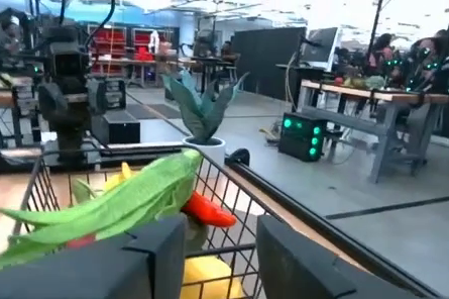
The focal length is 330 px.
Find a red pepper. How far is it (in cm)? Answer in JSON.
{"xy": [209, 211], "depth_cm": 39.3}
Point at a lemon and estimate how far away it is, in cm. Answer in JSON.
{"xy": [204, 285], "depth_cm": 29.3}
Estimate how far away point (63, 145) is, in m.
0.760
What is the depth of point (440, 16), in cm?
426.3
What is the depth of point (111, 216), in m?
0.262
